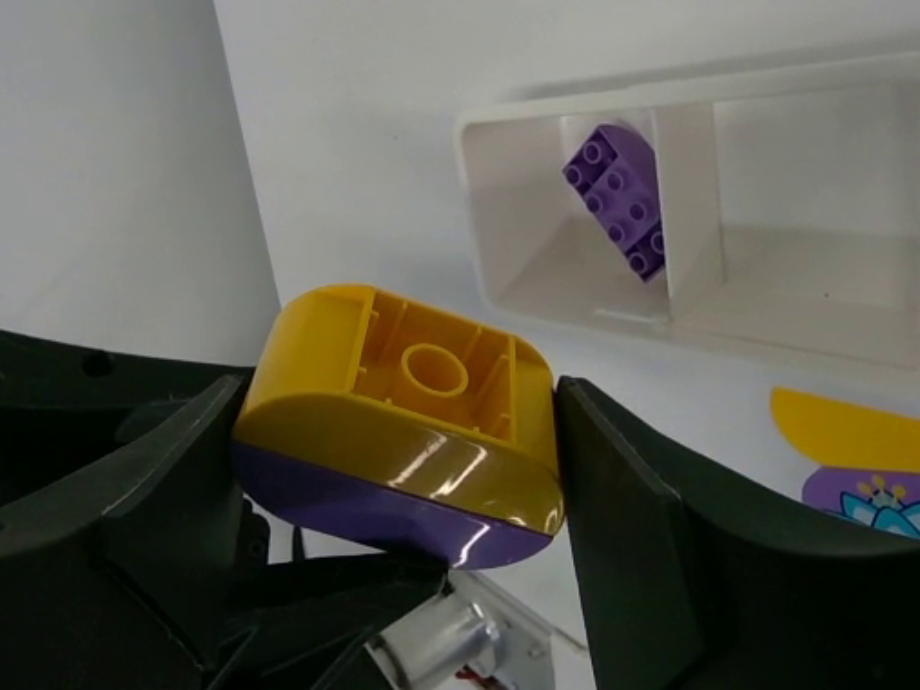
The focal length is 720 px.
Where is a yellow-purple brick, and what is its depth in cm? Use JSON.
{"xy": [405, 382], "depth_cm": 12.4}
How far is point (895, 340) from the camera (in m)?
0.228
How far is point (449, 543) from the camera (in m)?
0.133
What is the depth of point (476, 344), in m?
0.138
